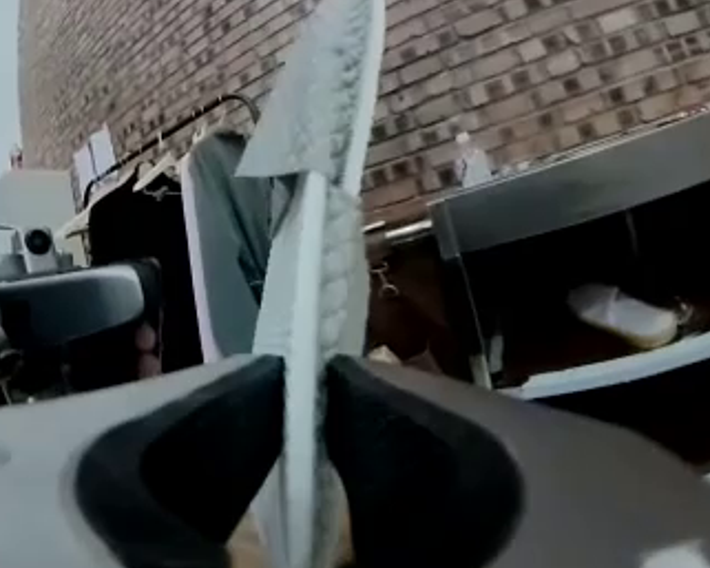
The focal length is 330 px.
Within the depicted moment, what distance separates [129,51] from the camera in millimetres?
1119

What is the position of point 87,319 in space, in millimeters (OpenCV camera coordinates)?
(-113, 21, 121)

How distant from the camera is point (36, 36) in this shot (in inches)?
55.62

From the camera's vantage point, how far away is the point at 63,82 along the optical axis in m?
1.381

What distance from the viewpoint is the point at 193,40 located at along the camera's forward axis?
3.235ft

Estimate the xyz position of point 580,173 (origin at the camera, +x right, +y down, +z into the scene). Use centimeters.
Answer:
(28.1, -12.0, 36.4)

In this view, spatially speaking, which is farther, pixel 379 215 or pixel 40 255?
pixel 379 215

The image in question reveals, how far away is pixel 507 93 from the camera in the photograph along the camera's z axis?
2.441 feet

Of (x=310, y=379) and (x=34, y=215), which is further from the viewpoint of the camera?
(x=34, y=215)

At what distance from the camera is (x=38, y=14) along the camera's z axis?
4.413 feet

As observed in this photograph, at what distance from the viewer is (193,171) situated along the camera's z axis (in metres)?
0.629

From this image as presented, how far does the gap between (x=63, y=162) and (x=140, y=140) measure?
3.033 feet

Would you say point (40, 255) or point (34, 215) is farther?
point (34, 215)

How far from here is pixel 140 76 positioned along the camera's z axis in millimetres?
1133

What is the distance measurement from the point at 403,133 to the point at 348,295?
2.845 feet

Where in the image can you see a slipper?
(627,314)

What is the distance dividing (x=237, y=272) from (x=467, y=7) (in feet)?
2.935

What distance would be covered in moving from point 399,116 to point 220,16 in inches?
32.09
